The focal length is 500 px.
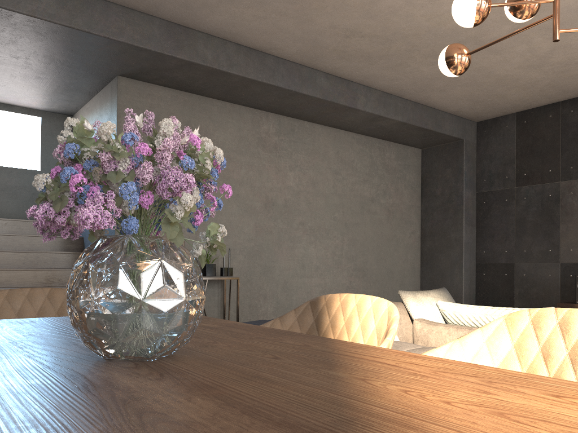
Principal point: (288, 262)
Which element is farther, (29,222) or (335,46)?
(29,222)

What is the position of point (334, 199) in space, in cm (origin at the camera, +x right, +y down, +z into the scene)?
(59, -81, 651)

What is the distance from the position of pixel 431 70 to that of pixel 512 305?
10.9 feet

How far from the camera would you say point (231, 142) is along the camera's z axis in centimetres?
557

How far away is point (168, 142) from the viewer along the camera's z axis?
688mm

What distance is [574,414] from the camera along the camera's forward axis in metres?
0.51

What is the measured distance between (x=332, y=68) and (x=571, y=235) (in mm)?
3573

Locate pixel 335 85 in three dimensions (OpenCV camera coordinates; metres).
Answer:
(0.51, -1.96, 5.51)

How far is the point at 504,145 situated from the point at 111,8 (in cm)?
524

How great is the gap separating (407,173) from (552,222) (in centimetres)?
207

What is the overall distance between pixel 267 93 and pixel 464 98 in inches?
103

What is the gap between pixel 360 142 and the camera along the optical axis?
22.3 ft

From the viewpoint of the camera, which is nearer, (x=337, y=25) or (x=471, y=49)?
(x=337, y=25)

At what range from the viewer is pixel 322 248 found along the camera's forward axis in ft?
20.9

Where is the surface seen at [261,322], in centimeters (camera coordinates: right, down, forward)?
(-17, 37, 304)

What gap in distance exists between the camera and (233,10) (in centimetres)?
415

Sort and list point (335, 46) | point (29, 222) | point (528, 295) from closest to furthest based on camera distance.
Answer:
point (335, 46) → point (29, 222) → point (528, 295)

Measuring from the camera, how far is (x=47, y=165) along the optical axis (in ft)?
19.5

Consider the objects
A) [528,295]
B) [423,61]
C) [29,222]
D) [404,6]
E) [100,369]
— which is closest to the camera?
[100,369]

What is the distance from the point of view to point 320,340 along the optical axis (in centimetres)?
101

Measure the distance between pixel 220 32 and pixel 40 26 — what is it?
1.49 meters

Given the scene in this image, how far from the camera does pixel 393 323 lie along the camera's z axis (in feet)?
4.51

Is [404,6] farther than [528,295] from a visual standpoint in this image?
No
